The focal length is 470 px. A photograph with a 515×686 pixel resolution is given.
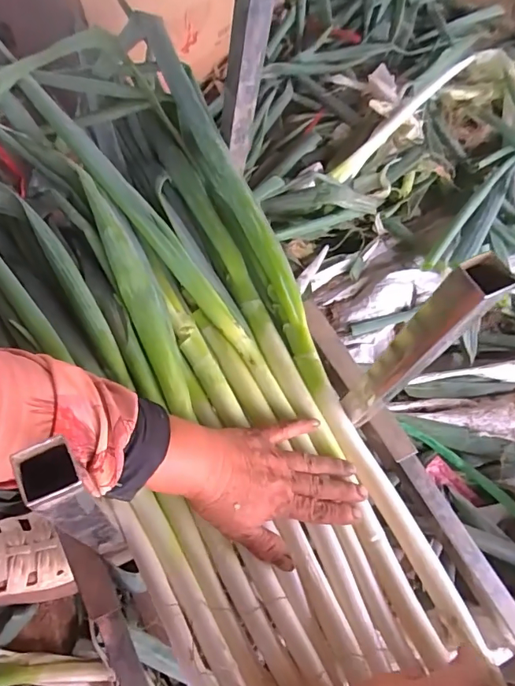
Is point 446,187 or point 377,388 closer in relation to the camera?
point 377,388

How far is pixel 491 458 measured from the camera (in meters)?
0.659

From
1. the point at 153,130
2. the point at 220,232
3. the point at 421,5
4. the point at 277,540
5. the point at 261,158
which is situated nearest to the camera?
the point at 277,540

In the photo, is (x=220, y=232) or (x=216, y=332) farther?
(x=220, y=232)

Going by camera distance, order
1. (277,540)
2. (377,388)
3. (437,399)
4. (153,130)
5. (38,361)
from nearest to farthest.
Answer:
(38,361)
(277,540)
(377,388)
(153,130)
(437,399)

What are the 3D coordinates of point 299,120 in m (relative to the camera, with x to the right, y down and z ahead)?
(0.068, -0.403, 0.935)

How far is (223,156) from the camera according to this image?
1.629 feet

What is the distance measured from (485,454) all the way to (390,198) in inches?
17.52

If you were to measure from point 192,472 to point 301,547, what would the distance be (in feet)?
0.414

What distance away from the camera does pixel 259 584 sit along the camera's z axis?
0.359 m

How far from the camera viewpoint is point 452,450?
65.4cm

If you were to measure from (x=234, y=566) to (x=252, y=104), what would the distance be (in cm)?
44.1

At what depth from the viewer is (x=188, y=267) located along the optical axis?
454 millimetres

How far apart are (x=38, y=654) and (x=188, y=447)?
0.383m

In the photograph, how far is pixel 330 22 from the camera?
1076 millimetres

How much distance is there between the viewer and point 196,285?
45.3 centimetres

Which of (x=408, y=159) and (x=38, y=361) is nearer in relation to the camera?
(x=38, y=361)

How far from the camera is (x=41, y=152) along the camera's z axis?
1.490 ft

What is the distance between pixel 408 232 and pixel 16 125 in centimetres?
61.6

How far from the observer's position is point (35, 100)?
1.613 feet

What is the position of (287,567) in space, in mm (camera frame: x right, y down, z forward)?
(22, 182, 363)

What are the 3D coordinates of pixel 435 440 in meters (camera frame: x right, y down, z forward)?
(0.233, 0.136, 0.653)

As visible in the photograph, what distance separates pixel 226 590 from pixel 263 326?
0.798 feet
